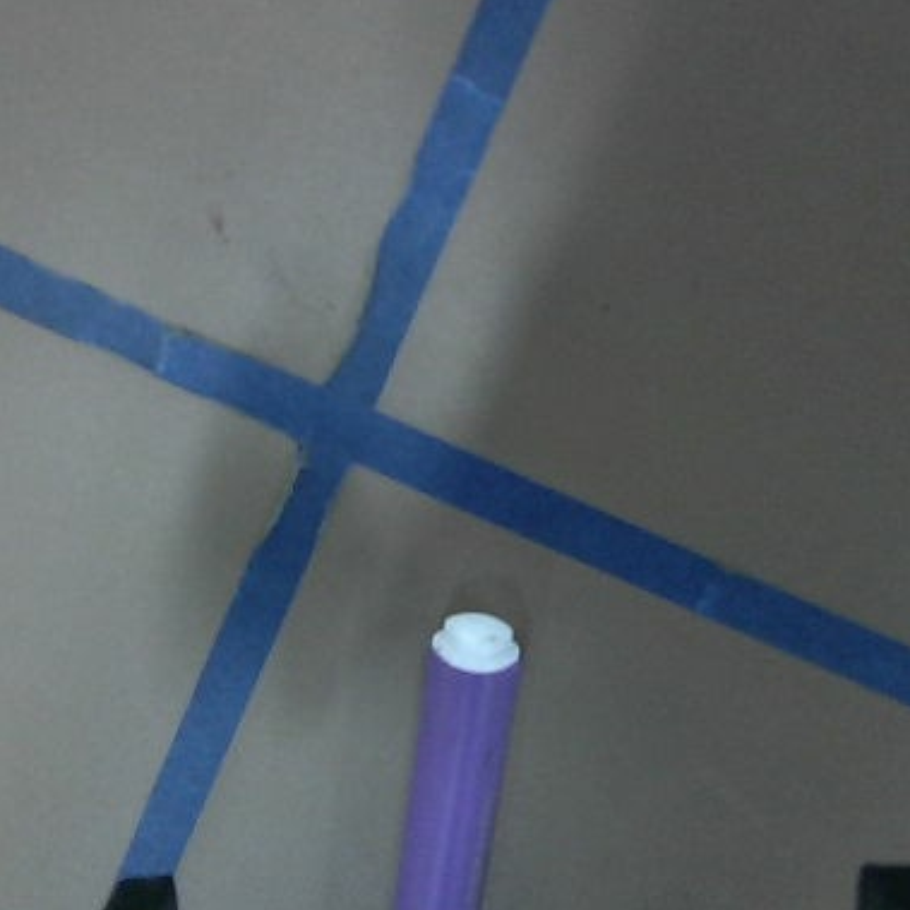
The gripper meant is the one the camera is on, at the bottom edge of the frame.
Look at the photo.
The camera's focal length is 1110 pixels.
Q: Vertical misalignment, gripper frame, to the purple pen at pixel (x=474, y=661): how much and which way? Tell me briefly.
A: 2.7 cm up relative to the gripper axis.
Q: Suppose you drive the end effector forward by 5 cm. Would you still come up short of the purple pen? Write 1 for yes and 0 for no.
A: 0
Q: Compute the lateral displacement of the purple pen from the center of the fingertips. Tell me briefly.
A: It comes to 0.4 cm left.
